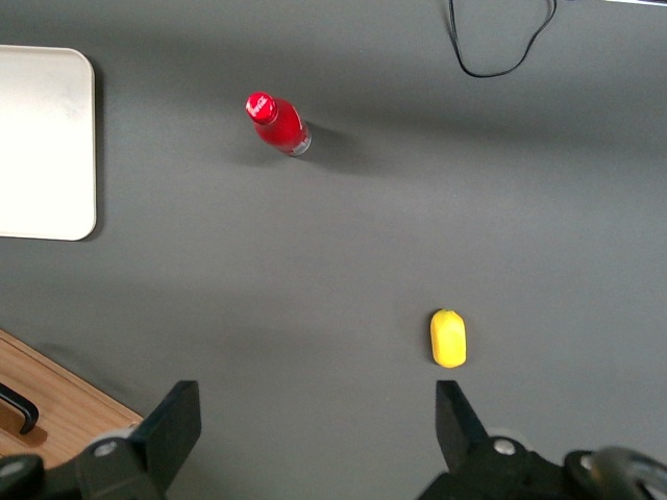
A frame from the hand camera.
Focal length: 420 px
**Question:** Determine whether the spot at (423, 65) is positioned at a distance of less than 10 inches from the camera.
**Answer:** No.

**Question:** Estimate how far from the lens the spot at (351, 279) is.
**Answer:** 23.2 inches.

**Question:** Say the depth of the spot at (220, 23).
**Answer:** 21.5 inches.

**Question:** Estimate the true distance between the spot at (476, 230) and the spot at (351, 279).
**Answer:** 7.4 inches.

**Question:** Report the depth value at the spot at (173, 302).
**Answer:** 23.6 inches.

